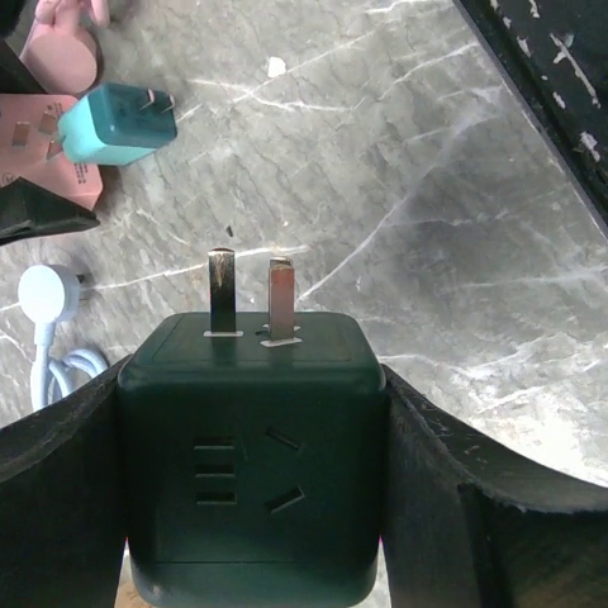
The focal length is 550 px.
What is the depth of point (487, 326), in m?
0.21
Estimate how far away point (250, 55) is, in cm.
25.1
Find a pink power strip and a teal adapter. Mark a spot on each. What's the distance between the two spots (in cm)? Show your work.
Pink power strip: at (25, 155), depth ≈ 26.9 cm
Teal adapter: at (118, 123), depth ≈ 25.8 cm
Offset in the image plane ≈ 5.1 cm
Depth offset = 26.9 − 25.8 = 1.1 cm
Total distance = √(offset in the image plane² + depth offset²) = √(5.1² + 1.1²) = 5.2 cm
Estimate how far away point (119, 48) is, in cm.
30.3
